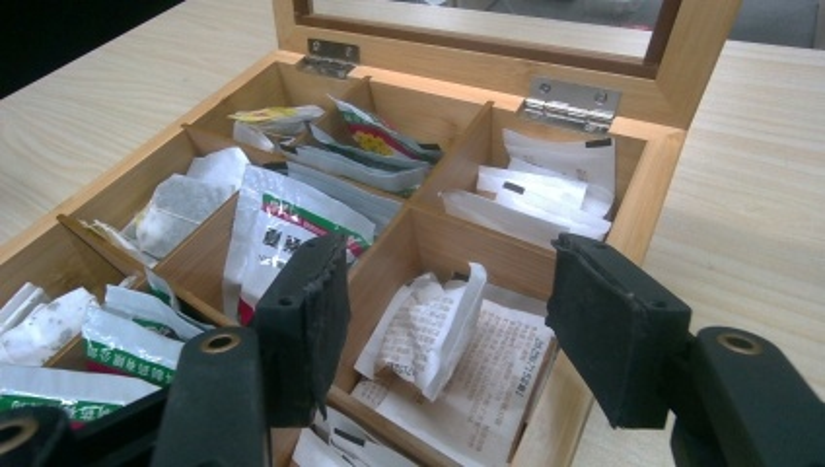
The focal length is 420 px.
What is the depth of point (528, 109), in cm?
18.7
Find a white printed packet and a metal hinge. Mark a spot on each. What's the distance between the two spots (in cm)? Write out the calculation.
White printed packet: at (90, 394), depth ≈ 12.4 cm
Metal hinge: at (571, 106), depth ≈ 18.3 cm
Gap across the image ≈ 19.3 cm
Depth gap = 18.3 − 12.4 = 5.9 cm
Straight-line distance = √(gap across the image² + depth gap²) = √(19.3² + 5.9²) = 20.2 cm
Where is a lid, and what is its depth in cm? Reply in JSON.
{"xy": [444, 41], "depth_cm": 20.3}
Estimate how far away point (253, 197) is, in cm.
17.4
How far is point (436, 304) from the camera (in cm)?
13.3
